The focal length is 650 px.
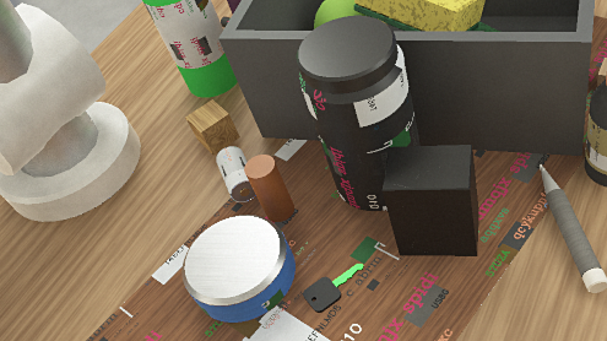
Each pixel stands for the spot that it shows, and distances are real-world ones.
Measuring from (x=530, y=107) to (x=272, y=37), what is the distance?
0.714 feet

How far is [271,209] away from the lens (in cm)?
56.1

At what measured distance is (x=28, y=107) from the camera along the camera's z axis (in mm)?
575

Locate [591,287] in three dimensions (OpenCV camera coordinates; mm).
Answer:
(204, 83, 441)

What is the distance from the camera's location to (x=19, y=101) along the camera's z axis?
22.38 inches

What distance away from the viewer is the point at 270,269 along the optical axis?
49.8 cm

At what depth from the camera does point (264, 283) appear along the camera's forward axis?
0.493 meters

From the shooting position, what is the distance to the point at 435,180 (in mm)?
449

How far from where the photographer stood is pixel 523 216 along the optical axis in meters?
0.509

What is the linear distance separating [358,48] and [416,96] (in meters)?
0.100

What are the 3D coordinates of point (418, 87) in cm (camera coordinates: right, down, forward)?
(9.5, -6.8, 53.5)

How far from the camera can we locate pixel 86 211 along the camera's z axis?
2.103ft

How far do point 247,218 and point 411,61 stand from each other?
0.183m

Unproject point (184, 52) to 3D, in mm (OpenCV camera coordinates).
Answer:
(-117, -117, 674)

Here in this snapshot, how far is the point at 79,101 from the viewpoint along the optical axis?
613mm
